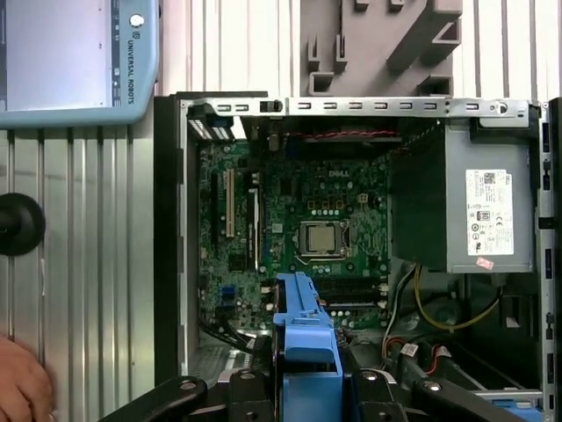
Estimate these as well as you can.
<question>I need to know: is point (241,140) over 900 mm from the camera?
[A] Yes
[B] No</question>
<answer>[B]</answer>
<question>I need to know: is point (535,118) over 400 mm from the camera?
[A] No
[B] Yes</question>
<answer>[A]</answer>
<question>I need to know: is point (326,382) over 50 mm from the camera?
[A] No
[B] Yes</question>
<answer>[B]</answer>
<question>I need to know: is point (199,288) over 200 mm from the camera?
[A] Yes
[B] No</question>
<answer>[A]</answer>
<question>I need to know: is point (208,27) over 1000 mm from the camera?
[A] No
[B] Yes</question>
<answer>[A]</answer>
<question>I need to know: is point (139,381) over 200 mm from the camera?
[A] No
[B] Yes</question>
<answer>[B]</answer>
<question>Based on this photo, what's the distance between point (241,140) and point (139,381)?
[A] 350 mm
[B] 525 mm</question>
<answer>[A]</answer>
